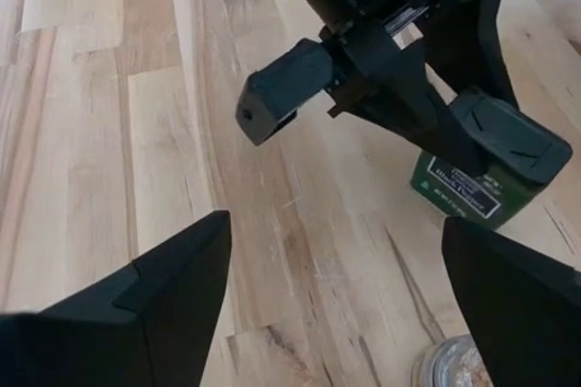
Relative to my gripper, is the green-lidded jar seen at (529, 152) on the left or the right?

right

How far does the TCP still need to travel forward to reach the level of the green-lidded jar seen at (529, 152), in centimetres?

roughly 8.4 centimetres

